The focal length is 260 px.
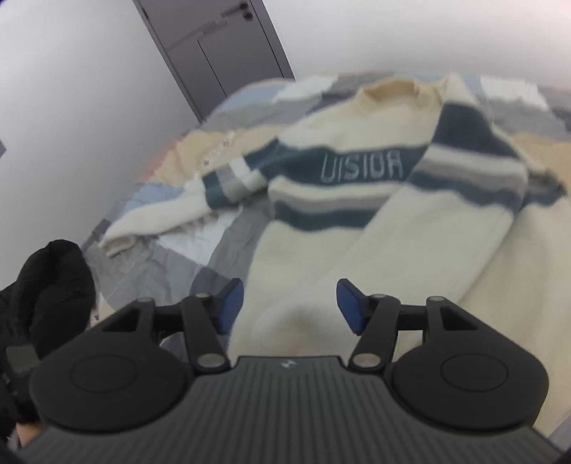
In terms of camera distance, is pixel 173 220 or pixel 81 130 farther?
pixel 81 130

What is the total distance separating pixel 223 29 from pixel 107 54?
2.515ft

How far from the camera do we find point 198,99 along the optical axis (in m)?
1.643

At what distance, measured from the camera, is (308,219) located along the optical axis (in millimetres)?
355

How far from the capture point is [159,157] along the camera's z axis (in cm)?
75.7

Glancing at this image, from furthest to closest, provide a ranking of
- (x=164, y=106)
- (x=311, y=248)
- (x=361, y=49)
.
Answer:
(x=164, y=106), (x=361, y=49), (x=311, y=248)

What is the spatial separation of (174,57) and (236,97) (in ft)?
3.269

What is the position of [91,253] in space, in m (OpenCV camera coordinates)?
(-0.495, 0.080, 0.534)

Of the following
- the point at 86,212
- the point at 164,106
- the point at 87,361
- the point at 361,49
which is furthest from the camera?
the point at 164,106

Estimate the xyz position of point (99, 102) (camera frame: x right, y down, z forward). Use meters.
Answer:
(-1.119, -0.711, 1.166)

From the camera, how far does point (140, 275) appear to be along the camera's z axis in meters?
0.429

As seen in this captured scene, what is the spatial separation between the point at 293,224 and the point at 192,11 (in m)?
1.517

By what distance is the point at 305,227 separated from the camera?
347 millimetres

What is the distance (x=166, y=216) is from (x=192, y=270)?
5.47 inches

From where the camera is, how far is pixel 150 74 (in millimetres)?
1390

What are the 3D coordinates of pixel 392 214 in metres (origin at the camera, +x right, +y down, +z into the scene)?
(0.125, -0.008, 0.300)

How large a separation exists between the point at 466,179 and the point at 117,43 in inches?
74.79

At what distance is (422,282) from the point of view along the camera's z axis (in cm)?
24.5

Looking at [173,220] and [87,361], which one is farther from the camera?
[173,220]

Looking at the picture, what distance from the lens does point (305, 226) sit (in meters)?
0.348

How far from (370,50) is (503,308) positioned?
1150 mm

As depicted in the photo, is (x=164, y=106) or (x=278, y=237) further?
(x=164, y=106)

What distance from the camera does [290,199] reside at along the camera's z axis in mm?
373
